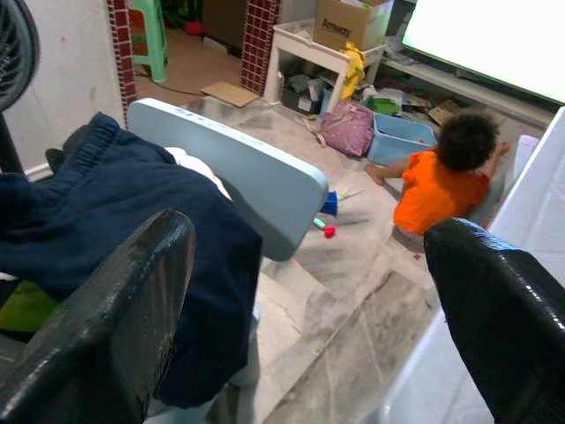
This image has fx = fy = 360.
Q: Need the closer of the spot at pixel (282,402) and the spot at pixel (145,124) to the camera.
A: The spot at pixel (145,124)
Q: Would you say the spot at pixel (366,304) sits under 45 centimeters away from the camera? (Y/N)
A: N
Q: Depth to the spot at pixel (76,88), please. Roughly is fine.
A: Around 105 centimeters
Q: is the camera less than 50 centimeters away from the spot at pixel (25,275)
(Y/N)
A: Y
Q: How far off is the spot at pixel (151,229) from whoever took this picture? Roughly is fine.
A: Around 8 centimeters
